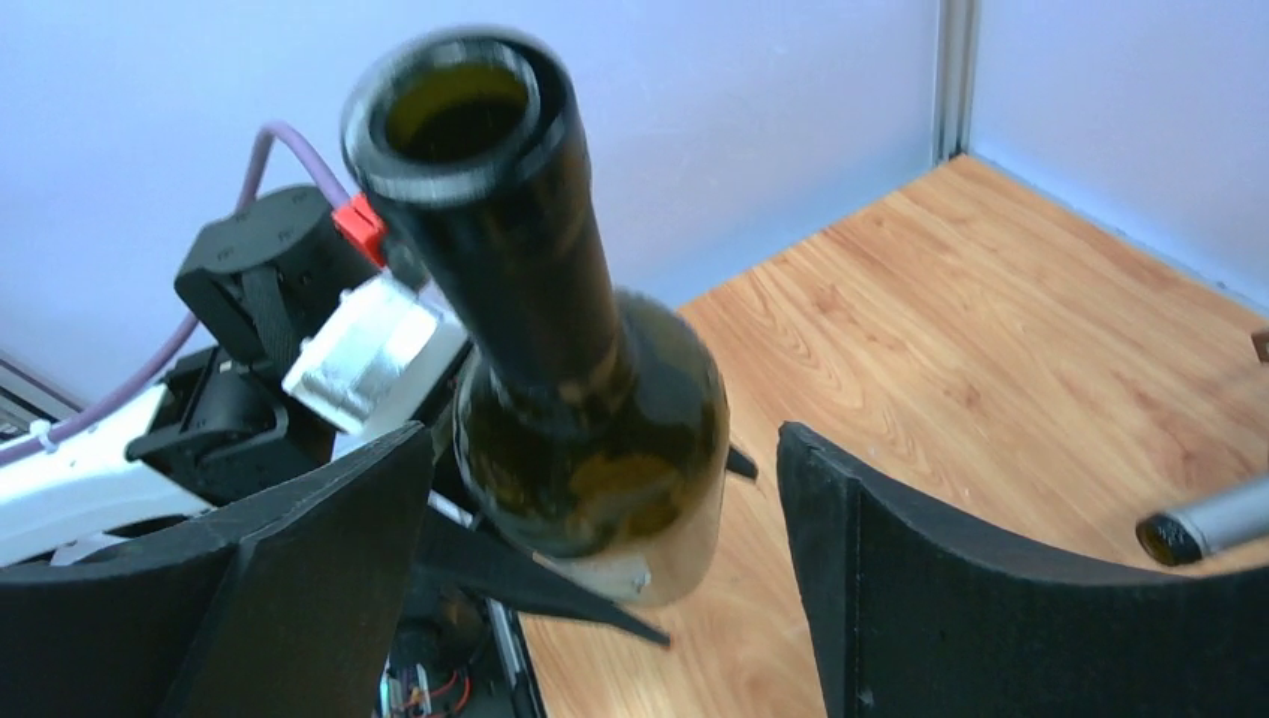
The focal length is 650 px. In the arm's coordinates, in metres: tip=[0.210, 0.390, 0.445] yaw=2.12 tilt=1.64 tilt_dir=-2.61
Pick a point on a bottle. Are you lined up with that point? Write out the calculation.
Bottle: at (593, 397)
Going straight down, the gripper lands at: (602, 439)
Error right in the picture ≈ 0.004 m
Error up in the picture ≈ -0.003 m
Picture right, in the arm's axes = (cos(yaw), sin(yaw)) = (cos(2.12), sin(2.12)) = (-0.522, 0.853)
Picture up, in the arm's axes = (-sin(yaw), cos(yaw)) = (-0.853, -0.522)
Move = error right * picture right + error up * picture up = 0.004 * (-0.522, 0.853) + (-0.003) * (-0.853, -0.522) = (0.000, 0.005) m
New position = tip + move = (0.210, 0.390) + (0.000, 0.005) = (0.210, 0.395) m
Distance to move = sqrt(0.000^2 + 0.005^2) = 0.005 m
Lined up (within 0.02 m)? 0.005 < 0.02, so yes
